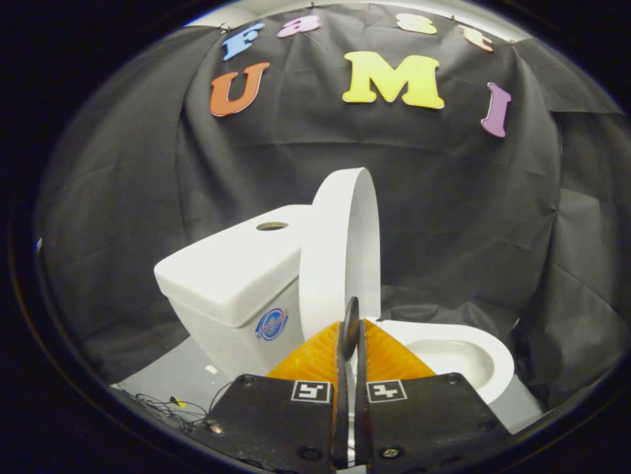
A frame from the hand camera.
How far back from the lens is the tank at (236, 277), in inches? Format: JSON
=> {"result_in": 6.5}
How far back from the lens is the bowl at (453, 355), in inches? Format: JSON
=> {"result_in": 15.1}
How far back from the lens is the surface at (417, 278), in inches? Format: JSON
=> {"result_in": 38.1}
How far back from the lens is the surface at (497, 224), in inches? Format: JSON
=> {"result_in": 27.4}
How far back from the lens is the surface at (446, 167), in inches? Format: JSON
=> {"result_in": 27.1}
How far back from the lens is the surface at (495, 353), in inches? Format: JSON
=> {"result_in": 11.9}
